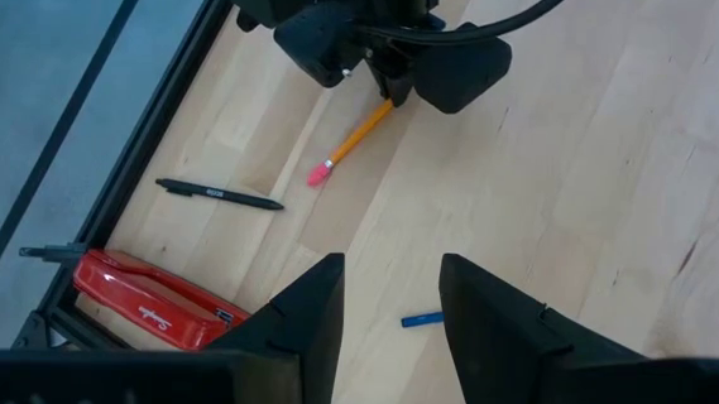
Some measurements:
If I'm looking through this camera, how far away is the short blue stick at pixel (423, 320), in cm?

33.6 cm

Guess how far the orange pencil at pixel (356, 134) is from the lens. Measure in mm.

383 mm

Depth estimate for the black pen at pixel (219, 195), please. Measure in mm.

401 mm

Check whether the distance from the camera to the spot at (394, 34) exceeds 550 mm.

no

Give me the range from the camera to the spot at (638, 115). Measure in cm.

33.2 cm

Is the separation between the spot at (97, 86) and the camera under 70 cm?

no

